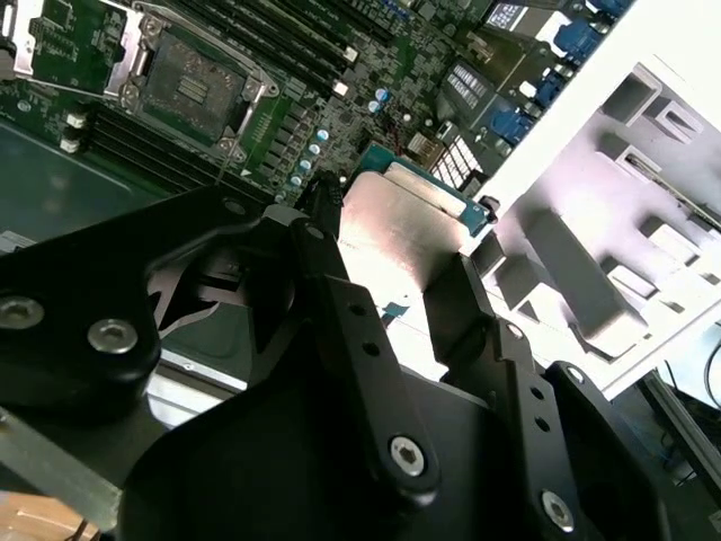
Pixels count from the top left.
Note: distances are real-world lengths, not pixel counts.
The distance from the spot at pixel column 496, row 170 to the spot at pixel column 562, row 265 is 6.9 inches.
Of the spot at pixel column 496, row 170 and the spot at pixel column 215, row 77, the camera is closer to the spot at pixel column 496, row 170.
For the spot at pixel column 426, row 478 versus the spot at pixel column 562, row 265, the deeper object is the spot at pixel column 562, row 265.
From where the picture was taken, the spot at pixel column 462, row 106 is about 9.5 inches away.
Between the spot at pixel column 281, row 100 and the spot at pixel column 312, row 502, the one that lies farther from the camera is the spot at pixel column 281, row 100.
